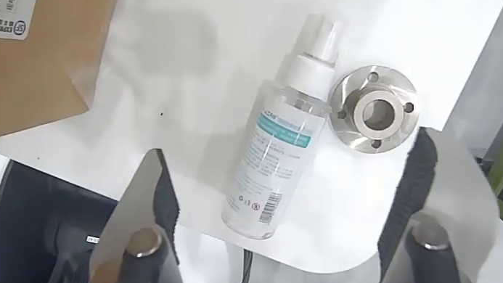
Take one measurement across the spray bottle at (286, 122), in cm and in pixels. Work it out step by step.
Real span ≈ 14.5 cm
Endpoints: (246, 236), (324, 16)
Apparent span = √((324 − 246)² + (236 − 16)²) = 233 px
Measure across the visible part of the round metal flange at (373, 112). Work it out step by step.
Real span ≈ 5.7 cm
Endpoints: (370, 65), (377, 153)
Apparent span = √((377 − 370)² + (153 − 65)²) = 88 px
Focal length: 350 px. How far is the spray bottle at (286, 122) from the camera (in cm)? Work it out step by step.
Depth = focal length × real span / apparent span = 350 × 14.5 / 233 = 21.8 cm
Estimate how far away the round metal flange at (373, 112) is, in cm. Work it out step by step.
Depth = focal length × real span / apparent span = 350 × 5.7 / 88 = 22.7 cm
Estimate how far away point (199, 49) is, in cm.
22.8
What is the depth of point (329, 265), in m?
0.262
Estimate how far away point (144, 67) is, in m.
0.235
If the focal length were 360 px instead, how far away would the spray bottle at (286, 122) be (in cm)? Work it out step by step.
Depth = focal length × real span / apparent span = 360 × 14.5 / 233 = 22.4 cm
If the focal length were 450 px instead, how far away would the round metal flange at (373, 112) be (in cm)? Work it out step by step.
Depth = focal length × real span / apparent span = 450 × 5.7 / 88 = 29.1 cm
